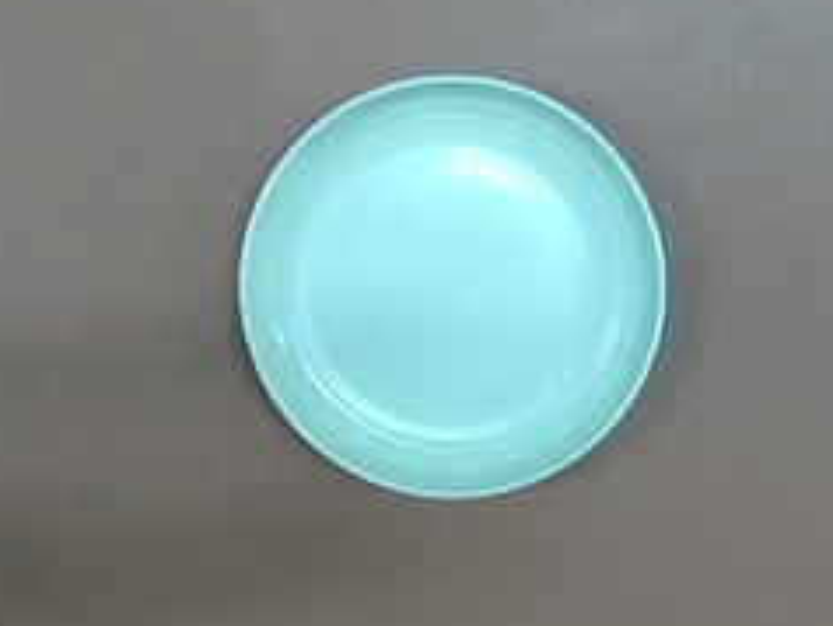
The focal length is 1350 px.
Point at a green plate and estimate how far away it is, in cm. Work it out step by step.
Position in the image: (453, 271)
Edge pixels: (243, 286), (663, 286)
Size in pixels = 663 − 243 = 420 px
Actual size ≈ 19.7 cm
Depth = focal length × actual size / size in pixels = 1350 × 19.7 / 420 = 63.3 cm
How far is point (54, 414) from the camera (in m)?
0.67
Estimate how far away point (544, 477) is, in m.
0.65
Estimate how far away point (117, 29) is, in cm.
63.5
